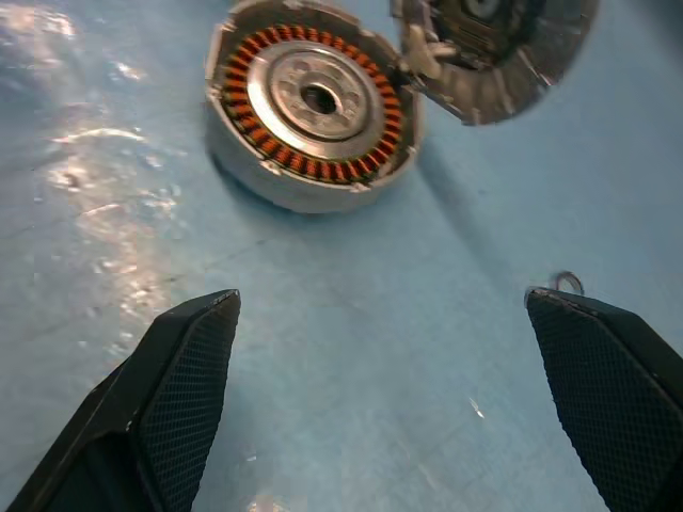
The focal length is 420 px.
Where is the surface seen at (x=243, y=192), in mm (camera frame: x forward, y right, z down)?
(184, -41, -28)

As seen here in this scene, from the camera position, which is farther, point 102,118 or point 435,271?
point 435,271

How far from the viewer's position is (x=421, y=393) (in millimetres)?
184

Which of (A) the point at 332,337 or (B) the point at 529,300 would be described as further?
(A) the point at 332,337

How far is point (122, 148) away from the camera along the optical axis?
17.1 cm

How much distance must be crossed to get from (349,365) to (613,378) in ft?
0.377

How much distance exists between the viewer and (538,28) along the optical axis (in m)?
0.152

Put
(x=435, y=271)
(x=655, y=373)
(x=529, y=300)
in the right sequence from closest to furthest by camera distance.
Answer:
(x=655, y=373) < (x=529, y=300) < (x=435, y=271)

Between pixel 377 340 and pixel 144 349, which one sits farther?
pixel 377 340

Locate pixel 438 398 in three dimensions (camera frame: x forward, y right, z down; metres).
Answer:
(0.186, 0.044, 0.063)

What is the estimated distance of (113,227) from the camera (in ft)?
0.521

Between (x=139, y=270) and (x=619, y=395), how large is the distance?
15.1 centimetres

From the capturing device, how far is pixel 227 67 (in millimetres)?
174

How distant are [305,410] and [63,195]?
12.2cm

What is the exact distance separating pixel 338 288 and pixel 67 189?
113 mm

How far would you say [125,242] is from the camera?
0.159m

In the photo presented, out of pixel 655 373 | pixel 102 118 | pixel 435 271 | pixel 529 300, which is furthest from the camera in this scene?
pixel 435 271

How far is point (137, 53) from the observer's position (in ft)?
0.623

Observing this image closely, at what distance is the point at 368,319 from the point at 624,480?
0.123 metres

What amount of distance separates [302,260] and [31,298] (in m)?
0.098

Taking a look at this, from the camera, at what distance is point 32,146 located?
0.157 meters

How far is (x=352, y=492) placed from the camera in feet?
0.515

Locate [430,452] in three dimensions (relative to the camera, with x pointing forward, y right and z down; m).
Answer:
(0.175, 0.038, 0.082)
